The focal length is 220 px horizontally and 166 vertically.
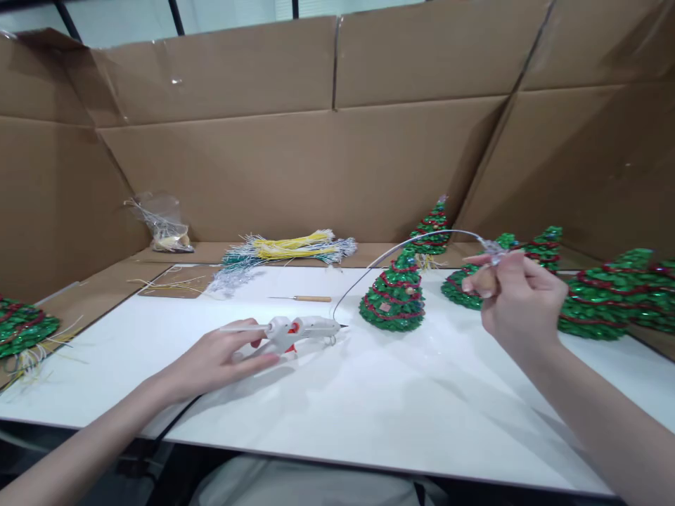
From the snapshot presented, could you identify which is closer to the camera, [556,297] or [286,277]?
[556,297]

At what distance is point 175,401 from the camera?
0.188m

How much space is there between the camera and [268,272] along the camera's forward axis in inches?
20.37

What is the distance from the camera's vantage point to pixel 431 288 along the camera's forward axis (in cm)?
49.6

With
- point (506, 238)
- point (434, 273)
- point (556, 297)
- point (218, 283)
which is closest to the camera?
point (556, 297)

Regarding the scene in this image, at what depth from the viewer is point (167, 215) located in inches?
23.69

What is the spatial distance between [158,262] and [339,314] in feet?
1.755

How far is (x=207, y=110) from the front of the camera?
57.0cm

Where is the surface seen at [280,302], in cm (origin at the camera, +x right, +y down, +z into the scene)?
(-11.5, 12.9, 42.1)

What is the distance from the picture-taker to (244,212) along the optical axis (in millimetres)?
602

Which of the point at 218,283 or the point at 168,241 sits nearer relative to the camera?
the point at 218,283

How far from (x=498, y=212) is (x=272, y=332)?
696mm

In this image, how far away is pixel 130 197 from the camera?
551 mm

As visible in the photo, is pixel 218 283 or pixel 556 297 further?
pixel 218 283

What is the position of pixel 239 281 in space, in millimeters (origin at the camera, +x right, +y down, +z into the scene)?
(-226, 88, 472)

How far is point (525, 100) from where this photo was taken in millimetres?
512

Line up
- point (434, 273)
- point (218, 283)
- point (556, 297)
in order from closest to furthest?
point (556, 297), point (218, 283), point (434, 273)

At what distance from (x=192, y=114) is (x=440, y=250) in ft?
2.760

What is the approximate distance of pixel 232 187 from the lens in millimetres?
561

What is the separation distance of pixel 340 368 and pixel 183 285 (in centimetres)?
38.8

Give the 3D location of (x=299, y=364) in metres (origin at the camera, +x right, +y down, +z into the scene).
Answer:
(-0.054, 0.204, 0.300)

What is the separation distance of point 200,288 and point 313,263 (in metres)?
0.280

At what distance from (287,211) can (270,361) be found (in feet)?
1.626
